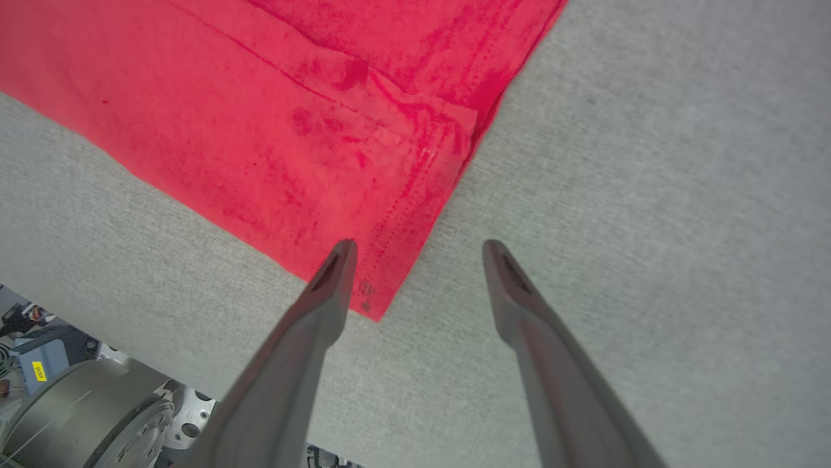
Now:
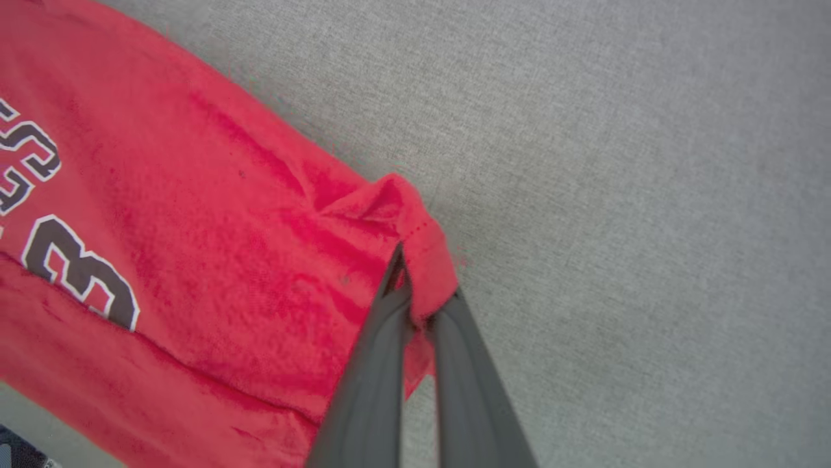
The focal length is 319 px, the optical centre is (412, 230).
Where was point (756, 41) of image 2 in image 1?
out of view
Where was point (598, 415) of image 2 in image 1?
[710, 260]
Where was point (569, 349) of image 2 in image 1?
[687, 178]
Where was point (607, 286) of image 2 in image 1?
[746, 94]
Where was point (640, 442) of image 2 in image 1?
[753, 294]
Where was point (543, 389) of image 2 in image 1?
[648, 228]
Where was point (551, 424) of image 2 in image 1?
[652, 271]
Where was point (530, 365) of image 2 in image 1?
[635, 198]
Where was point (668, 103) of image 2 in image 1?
out of view
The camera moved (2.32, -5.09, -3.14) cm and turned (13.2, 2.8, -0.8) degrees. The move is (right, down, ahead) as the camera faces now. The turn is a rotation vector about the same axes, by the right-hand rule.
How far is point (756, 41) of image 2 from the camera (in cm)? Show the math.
Match in image 1: out of view, so can't triangulate
Depth by eye ≈ 18.0 cm
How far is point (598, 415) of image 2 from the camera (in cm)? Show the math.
Match in image 1: (710, 260)
Lens distortion: too large to triangulate
Depth by eye ≈ 16.0 cm
